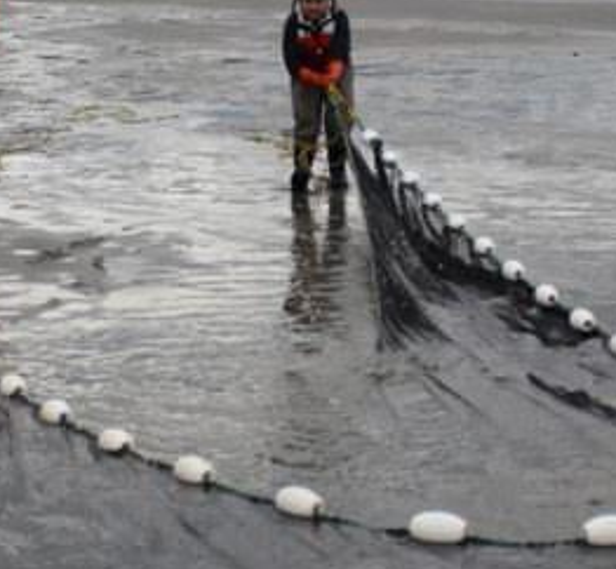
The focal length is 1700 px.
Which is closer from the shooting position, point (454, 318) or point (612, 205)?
point (454, 318)

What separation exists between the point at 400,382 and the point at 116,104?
1169cm

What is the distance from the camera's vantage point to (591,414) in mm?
6274

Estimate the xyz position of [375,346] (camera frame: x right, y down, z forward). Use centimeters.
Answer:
(29, 27, 738)

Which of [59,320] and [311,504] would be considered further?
[59,320]

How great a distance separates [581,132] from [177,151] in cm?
383

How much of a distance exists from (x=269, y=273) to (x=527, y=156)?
211 inches

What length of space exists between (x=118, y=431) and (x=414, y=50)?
841 inches

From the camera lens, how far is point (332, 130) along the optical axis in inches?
474

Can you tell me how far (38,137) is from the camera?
1511 centimetres

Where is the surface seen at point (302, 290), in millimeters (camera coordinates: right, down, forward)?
(-31, 30, 8626)

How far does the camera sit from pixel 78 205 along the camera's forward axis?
11219 mm

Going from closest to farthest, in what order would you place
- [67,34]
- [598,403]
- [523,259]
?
[598,403], [523,259], [67,34]

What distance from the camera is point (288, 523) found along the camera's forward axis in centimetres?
471

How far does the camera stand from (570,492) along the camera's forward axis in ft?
17.9

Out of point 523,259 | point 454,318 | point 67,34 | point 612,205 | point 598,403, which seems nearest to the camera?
point 598,403

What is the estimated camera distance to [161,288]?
856cm

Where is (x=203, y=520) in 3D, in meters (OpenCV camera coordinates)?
(-0.29, 0.66, 4.75)

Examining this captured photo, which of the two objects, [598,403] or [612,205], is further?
[612,205]

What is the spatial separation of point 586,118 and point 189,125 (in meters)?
3.90

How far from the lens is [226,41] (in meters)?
28.7

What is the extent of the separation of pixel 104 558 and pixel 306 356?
2703 millimetres

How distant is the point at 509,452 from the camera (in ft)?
19.2
